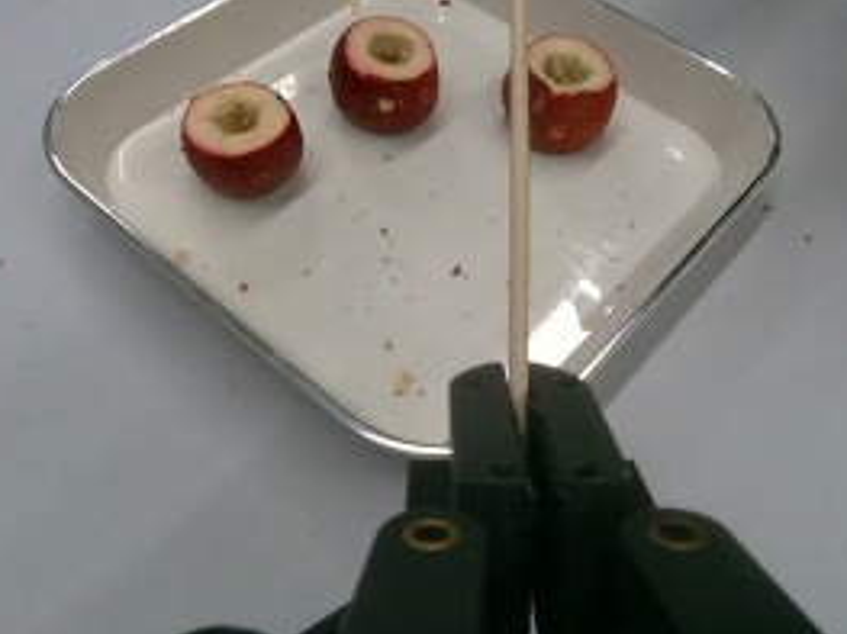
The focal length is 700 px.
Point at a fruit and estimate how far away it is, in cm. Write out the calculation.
Pixel: (384, 72)
Edges: (330, 75), (436, 75)
Apparent size = 436 - 330 = 106 px
Physical size ≈ 2.8 cm
Depth = focal length · physical size / apparent size = 700 · 2.8 / 106 = 18.5 cm
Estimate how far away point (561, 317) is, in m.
0.172
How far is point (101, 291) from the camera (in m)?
0.170
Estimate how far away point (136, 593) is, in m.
0.136
